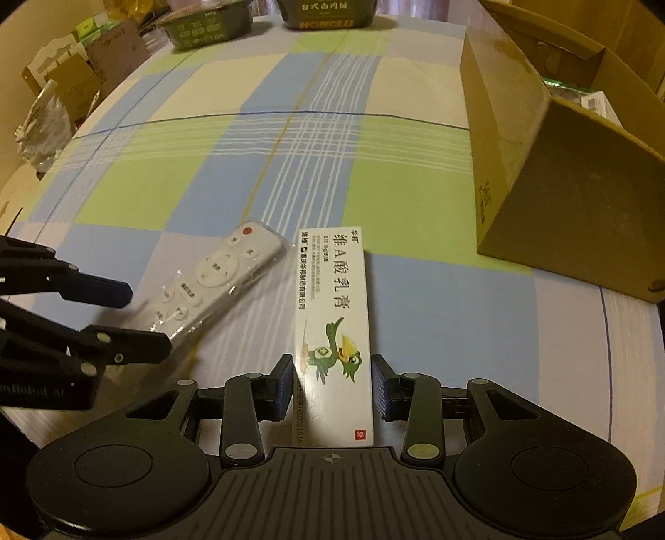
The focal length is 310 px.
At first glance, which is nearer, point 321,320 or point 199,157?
point 321,320

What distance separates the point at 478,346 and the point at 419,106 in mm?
259

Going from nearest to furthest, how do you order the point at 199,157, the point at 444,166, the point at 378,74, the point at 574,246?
the point at 574,246
the point at 444,166
the point at 199,157
the point at 378,74

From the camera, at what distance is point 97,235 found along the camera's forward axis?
9.16 inches

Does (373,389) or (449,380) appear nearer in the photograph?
(373,389)

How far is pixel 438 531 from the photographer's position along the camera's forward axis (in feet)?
0.119

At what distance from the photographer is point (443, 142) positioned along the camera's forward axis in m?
0.259

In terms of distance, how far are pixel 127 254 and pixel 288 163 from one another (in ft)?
0.521

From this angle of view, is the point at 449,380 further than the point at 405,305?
No

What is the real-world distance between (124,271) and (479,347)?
266 mm

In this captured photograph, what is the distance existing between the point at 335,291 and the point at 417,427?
91mm

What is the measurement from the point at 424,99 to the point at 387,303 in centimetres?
25.6

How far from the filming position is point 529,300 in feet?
0.603

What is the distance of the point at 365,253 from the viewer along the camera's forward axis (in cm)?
20.7

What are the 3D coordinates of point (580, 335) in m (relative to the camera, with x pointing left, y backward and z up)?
(-0.178, -0.168, -0.034)

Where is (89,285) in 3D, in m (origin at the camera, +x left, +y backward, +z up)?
(0.144, -0.145, 0.001)

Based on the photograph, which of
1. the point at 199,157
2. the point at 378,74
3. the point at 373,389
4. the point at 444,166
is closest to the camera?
the point at 373,389

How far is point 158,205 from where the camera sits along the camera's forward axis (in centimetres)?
24.2

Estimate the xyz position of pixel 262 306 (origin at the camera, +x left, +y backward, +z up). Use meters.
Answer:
(0.044, -0.193, -0.012)

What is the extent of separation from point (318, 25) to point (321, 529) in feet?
2.055

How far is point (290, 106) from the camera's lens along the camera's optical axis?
0.296 meters

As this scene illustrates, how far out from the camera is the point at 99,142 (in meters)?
0.316

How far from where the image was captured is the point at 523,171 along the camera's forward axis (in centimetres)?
12.9
